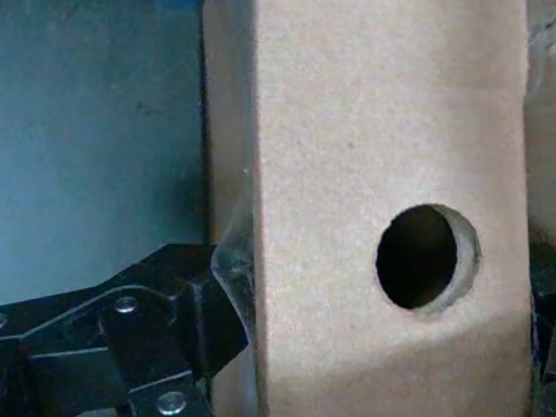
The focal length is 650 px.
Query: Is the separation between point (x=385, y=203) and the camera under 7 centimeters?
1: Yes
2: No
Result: 2
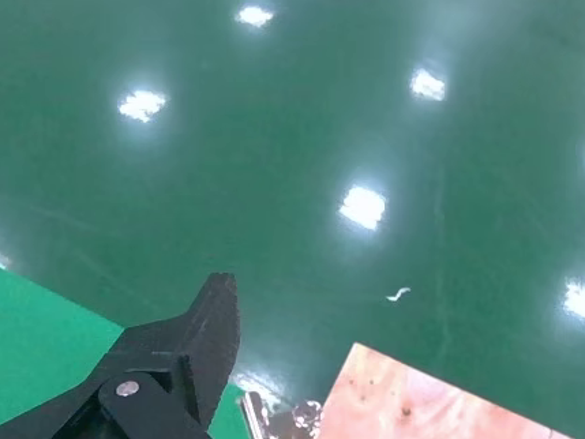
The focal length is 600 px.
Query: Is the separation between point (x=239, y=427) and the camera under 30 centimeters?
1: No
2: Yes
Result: 1
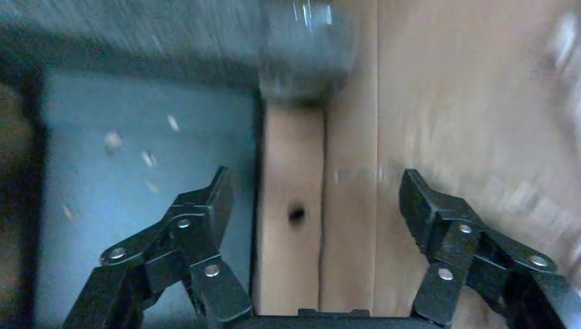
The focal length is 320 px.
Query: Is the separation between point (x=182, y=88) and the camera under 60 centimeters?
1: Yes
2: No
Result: 1
